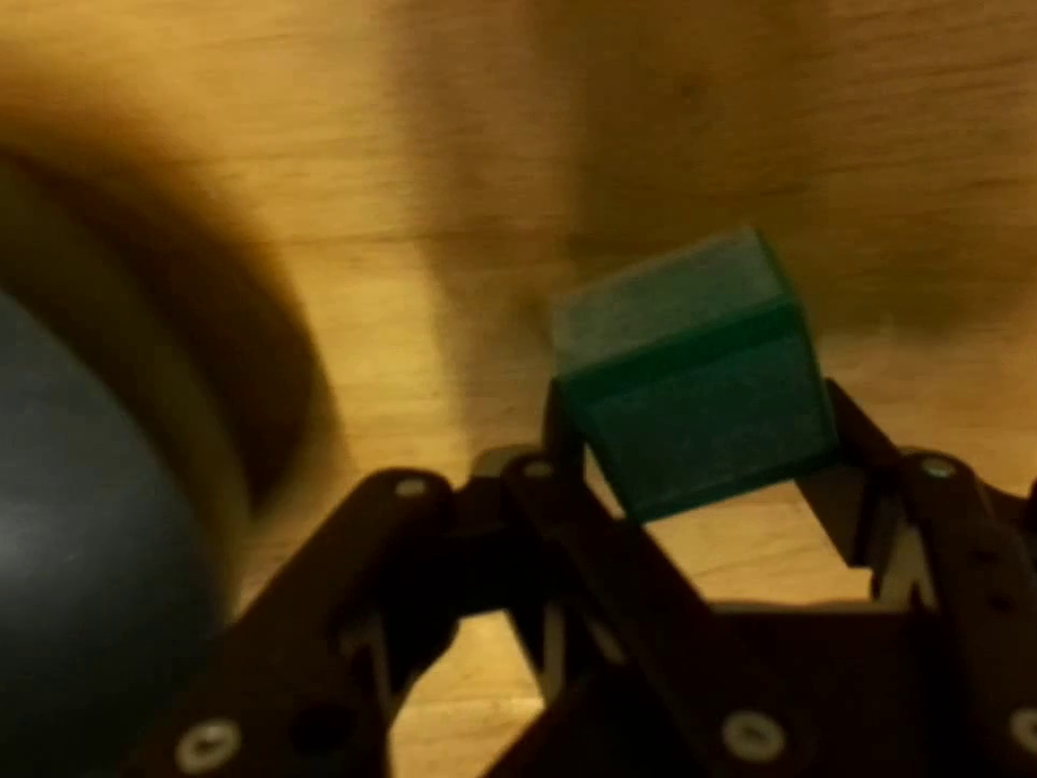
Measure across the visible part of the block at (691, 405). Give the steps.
Actual span ~ 4.5 cm
Endpoints: (647, 262), (721, 499)
Apparent span = sqrt((721 - 647)**2 + (499 - 262)**2) = 248 px
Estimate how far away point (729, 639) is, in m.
0.08
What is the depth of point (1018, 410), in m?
0.19
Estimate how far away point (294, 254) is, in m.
0.18
